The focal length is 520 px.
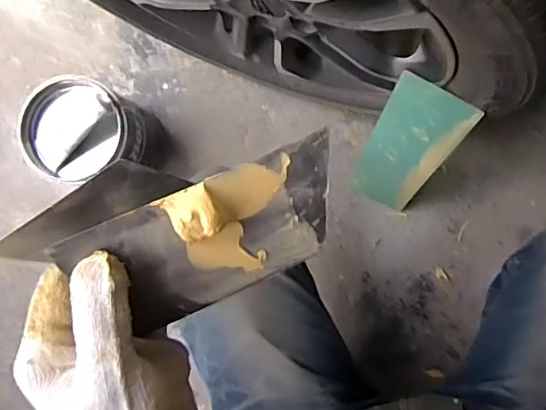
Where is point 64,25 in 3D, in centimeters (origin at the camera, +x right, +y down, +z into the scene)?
(-34.8, -30.4, 93.2)

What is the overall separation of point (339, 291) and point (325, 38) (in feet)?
1.414

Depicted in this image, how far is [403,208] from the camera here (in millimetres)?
834

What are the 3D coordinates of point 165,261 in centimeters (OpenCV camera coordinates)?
(-5.4, 2.9, 27.3)

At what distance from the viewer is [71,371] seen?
0.259 metres

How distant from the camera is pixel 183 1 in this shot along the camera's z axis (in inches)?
23.89

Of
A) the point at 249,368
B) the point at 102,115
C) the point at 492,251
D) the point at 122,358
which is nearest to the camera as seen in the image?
the point at 122,358

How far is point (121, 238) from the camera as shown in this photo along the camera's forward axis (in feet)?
0.850

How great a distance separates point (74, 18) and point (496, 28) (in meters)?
0.772

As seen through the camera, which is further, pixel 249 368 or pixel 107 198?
pixel 249 368

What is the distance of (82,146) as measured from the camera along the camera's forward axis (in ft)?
2.518

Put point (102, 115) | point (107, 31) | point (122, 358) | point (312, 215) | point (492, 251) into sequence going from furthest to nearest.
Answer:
point (107, 31) → point (492, 251) → point (102, 115) → point (312, 215) → point (122, 358)

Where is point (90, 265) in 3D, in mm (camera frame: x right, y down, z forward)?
(-83, 28, 253)

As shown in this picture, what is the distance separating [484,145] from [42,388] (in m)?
0.745

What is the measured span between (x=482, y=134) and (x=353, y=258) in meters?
0.295

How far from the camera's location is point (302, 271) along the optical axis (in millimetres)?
613

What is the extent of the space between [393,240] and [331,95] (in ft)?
0.846

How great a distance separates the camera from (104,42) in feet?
3.039

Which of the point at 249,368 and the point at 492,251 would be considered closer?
the point at 249,368

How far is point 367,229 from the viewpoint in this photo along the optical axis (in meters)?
0.845

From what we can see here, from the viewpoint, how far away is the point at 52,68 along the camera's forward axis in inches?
37.04

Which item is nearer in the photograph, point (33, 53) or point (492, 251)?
point (492, 251)

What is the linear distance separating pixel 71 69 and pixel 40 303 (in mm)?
756
